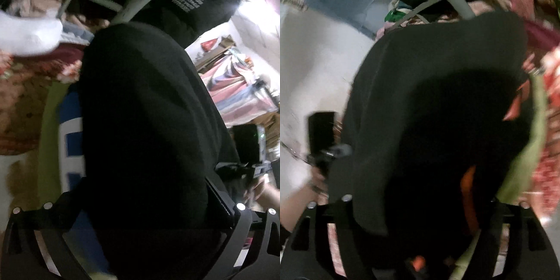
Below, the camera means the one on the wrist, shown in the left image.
How much greater is the camera distance to the spot at column 256, row 164 than to the spot at column 220, row 192?
Answer:
approximately 2.8 in
How much greater is the camera distance to the spot at column 229, row 81 than to the spot at column 228, row 217?
Answer:
approximately 70.1 in
How much greater is the camera distance to the spot at column 242, row 78 than to the spot at column 185, row 185?
Answer:
approximately 60.0 in
How far does the camera sit from the spot at column 213, row 46?
Answer:
approximately 97.4 in
Could you tell me how far apart the spot at column 220, row 192 and the spot at column 242, row 78 really are?
Answer:
approximately 100.2 in
Measure how far the spot at column 256, row 164 and the spot at column 213, row 46 are from each other.
Answer:
approximately 152.2 in
